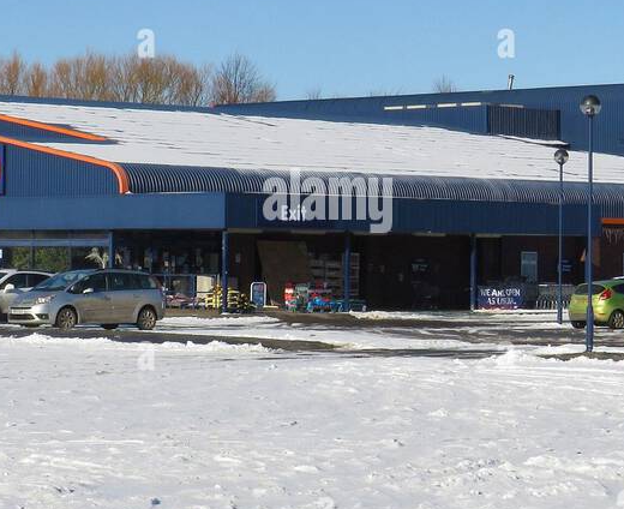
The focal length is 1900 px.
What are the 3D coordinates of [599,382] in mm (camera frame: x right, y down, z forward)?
(4380, 1948, 28853)

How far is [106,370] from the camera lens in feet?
99.1

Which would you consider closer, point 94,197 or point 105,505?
point 105,505

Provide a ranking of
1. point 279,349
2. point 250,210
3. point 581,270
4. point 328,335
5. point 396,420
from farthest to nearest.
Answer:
point 581,270
point 250,210
point 328,335
point 279,349
point 396,420

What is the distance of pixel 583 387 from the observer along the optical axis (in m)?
27.7

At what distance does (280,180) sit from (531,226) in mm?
10499

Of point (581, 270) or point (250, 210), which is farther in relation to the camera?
point (581, 270)

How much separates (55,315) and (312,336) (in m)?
7.26

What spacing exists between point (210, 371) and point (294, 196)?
29.2 metres

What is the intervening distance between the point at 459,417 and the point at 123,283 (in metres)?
26.7

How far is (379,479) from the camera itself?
16.9 metres

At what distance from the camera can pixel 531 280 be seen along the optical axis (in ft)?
220

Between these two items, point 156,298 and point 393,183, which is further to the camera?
point 393,183

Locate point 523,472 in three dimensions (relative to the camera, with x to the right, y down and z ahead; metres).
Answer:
(1.95, 2.01, 17.44)

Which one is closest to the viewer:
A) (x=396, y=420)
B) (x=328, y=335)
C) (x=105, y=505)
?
(x=105, y=505)

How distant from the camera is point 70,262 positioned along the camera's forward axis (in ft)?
196

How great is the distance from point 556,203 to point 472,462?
48.6 m

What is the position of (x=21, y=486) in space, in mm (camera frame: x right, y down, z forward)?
(-2432, 1941, 15862)

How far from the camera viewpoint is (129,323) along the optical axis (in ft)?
160

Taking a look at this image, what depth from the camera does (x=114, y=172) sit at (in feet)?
191

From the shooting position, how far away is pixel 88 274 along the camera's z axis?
4780cm

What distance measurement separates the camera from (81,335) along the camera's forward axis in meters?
43.5

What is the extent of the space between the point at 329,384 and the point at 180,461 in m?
9.69
